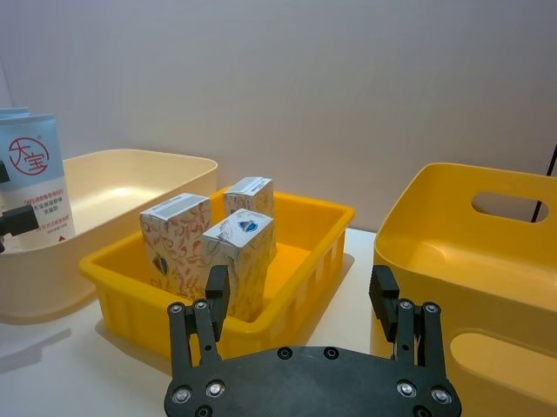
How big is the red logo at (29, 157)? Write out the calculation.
True size ≈ 3.8 cm
Edges: (29, 137), (29, 175)
Size in pixels = 175 − 137 = 38 px
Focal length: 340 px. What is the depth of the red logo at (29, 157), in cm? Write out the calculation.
Distance = focal length × true size ÷ size in pixels = 340 × 3.8 ÷ 38 = 34.0 cm
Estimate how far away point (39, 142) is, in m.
0.35
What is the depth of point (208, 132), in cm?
57.0
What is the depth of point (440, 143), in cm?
43.8
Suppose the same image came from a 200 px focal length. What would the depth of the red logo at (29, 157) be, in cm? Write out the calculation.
Distance = focal length × true size ÷ size in pixels = 200 × 3.8 ÷ 38 = 20.0 cm
